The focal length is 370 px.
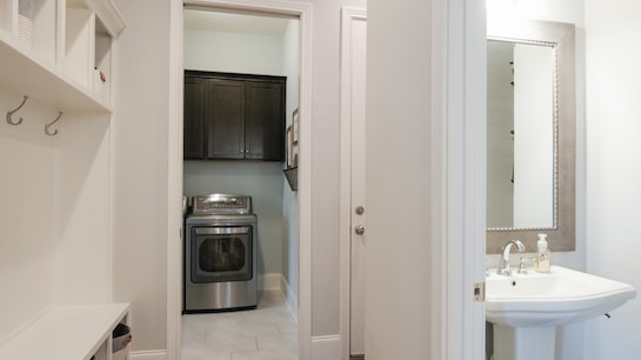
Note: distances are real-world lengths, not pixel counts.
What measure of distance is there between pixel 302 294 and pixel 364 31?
1.84 meters

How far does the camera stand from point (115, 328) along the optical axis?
6.93 feet

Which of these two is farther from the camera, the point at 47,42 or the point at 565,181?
the point at 565,181

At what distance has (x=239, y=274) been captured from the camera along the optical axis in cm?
355

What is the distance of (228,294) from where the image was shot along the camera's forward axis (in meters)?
3.53

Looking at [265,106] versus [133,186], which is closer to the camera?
[133,186]

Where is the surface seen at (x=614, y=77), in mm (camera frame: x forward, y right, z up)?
(1866, 1464, 512)

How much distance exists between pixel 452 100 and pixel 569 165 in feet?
4.48

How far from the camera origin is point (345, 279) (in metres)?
2.53

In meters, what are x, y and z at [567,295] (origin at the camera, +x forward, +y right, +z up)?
(1.43, 0.94, -0.44)

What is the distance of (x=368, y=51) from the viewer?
164 centimetres

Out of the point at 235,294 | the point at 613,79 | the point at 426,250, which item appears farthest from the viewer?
the point at 235,294

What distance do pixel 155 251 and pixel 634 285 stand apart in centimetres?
257

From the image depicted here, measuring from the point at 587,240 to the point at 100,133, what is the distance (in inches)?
108

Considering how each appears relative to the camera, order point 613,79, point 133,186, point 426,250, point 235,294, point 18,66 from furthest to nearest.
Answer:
point 235,294
point 133,186
point 613,79
point 18,66
point 426,250

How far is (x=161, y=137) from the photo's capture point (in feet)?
7.56

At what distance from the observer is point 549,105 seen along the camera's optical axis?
1.95 meters

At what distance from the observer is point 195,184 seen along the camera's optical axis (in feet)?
13.4

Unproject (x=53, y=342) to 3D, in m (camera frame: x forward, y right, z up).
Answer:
(1.60, -1.15, -0.70)

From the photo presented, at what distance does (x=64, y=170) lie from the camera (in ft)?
6.82

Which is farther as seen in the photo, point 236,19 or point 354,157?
point 236,19

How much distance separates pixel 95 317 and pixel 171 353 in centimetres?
55

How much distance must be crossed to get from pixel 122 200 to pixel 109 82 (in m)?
0.70
